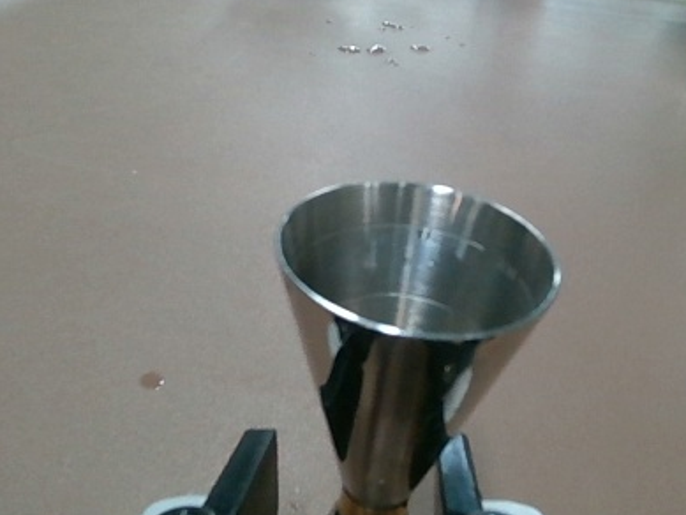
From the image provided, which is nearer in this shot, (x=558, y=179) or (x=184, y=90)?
(x=558, y=179)

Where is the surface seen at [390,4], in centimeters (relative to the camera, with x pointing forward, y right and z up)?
(84.7, 6.0, 31.9)

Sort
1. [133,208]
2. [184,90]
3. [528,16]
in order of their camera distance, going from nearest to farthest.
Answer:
[133,208] → [184,90] → [528,16]

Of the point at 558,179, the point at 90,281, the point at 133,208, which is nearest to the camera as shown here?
the point at 90,281

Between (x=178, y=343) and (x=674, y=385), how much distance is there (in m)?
0.199

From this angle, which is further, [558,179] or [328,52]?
[328,52]

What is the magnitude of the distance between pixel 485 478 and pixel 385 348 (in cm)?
13.9

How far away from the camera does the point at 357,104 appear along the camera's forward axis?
0.519m

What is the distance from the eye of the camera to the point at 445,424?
0.399 feet

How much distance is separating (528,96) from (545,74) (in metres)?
0.084

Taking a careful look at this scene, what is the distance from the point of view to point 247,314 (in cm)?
28.8

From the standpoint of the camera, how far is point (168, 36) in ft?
2.058

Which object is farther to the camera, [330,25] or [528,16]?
[528,16]

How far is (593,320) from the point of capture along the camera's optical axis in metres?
0.305

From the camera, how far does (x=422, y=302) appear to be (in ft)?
0.458

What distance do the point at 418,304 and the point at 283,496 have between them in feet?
0.337

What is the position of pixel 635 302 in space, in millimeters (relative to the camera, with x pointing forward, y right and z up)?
(321, 141, -22)

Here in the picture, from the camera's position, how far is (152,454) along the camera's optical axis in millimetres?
223

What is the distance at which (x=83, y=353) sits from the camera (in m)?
0.260

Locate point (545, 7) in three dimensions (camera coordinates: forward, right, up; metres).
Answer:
(0.947, 0.291, 0.358)

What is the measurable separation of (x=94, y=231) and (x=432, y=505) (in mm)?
207

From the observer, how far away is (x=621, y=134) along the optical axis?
522 mm

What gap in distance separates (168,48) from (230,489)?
52.7 centimetres
